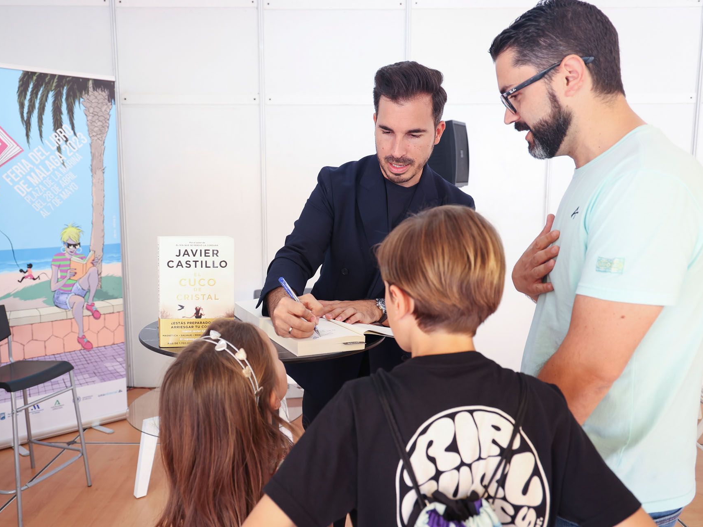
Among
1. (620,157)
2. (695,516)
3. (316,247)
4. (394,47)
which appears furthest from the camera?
(394,47)

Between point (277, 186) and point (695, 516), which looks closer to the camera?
point (695, 516)

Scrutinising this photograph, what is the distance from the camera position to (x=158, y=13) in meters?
4.09

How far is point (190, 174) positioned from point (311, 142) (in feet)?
3.29

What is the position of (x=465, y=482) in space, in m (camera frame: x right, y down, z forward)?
(0.17, 0.33, 0.80)

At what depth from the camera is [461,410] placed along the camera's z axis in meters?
0.80

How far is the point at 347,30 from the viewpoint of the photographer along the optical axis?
4.20m

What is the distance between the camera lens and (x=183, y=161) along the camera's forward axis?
4.24 meters

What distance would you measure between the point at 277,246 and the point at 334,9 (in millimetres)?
1907

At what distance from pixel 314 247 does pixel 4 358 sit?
2.62m

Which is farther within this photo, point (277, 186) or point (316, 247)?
point (277, 186)

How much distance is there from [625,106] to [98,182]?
3.38 metres

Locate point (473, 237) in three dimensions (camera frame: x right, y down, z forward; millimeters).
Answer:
(192, -41, 847)

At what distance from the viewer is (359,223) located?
189 centimetres

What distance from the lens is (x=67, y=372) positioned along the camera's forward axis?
10.9 ft

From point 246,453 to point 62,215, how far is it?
9.59 ft

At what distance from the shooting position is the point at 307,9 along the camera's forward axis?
4158mm

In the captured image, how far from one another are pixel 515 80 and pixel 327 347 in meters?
0.80

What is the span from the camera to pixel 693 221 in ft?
2.94

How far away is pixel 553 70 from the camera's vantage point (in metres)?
1.08

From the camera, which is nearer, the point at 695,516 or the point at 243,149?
the point at 695,516

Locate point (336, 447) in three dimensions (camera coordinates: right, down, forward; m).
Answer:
(-0.02, 0.27, 0.79)

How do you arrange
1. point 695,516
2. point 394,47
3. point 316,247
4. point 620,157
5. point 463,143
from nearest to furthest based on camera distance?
point 620,157, point 316,247, point 695,516, point 463,143, point 394,47
